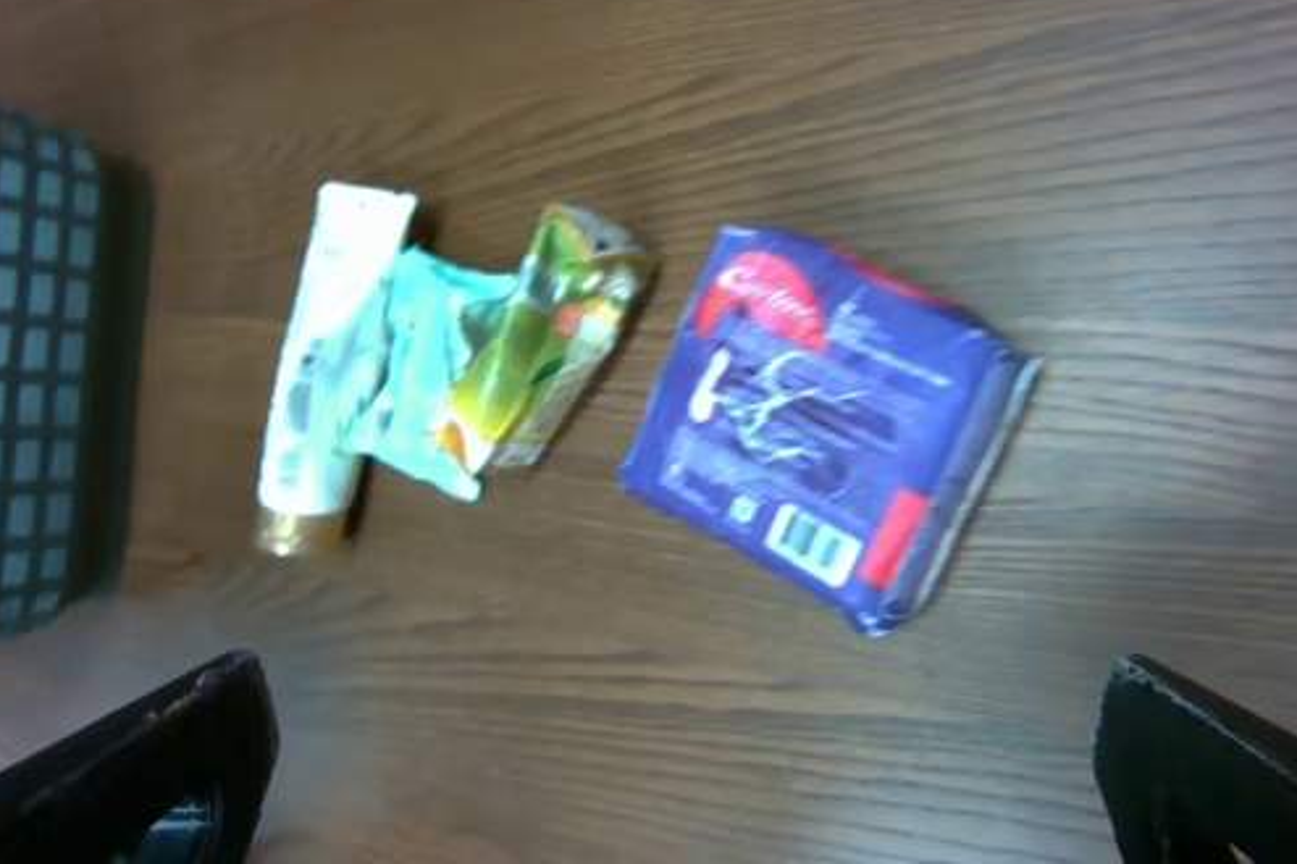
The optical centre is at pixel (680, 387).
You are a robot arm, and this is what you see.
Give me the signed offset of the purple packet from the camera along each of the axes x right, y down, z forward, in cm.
[6.0, 0.2, 31.8]
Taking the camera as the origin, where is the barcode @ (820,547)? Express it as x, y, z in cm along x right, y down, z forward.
[5.3, 6.0, 31.9]
